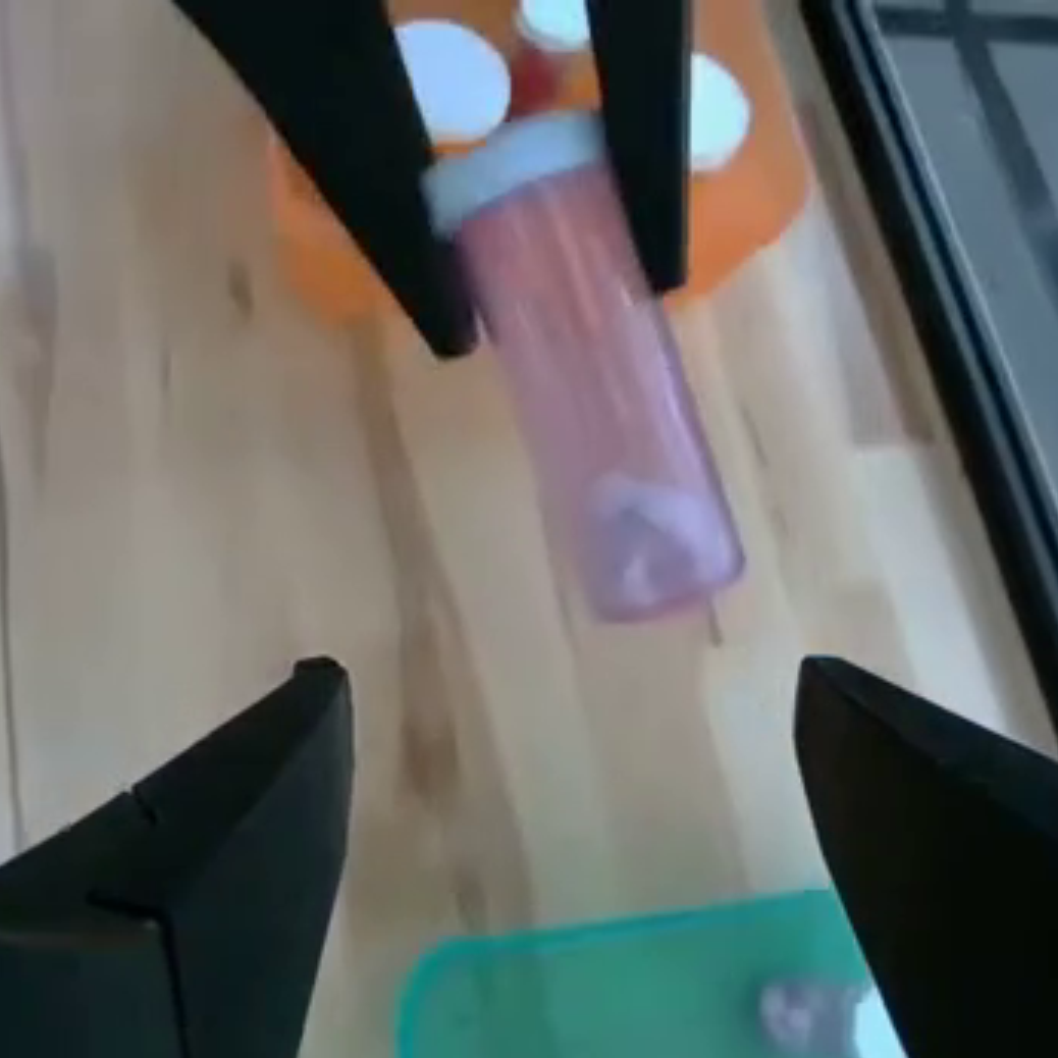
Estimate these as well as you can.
Operator: Estimate the physical length of the small red-filled bottle located at (527, 212) from the picture. (Unit: centimeters) Roughly is fine. Spell it out.
Robot: Six centimetres
Operator: Measured side to side, is the small red-filled bottle located at (527, 212) larger than 4 centimetres? Yes or no?
Robot: No
Operator: Please report the distance between the lens and the round white cap located at (548, 142). (Unit: centimeters) Roughly is fine. Spell it out.
Robot: Eleven centimetres
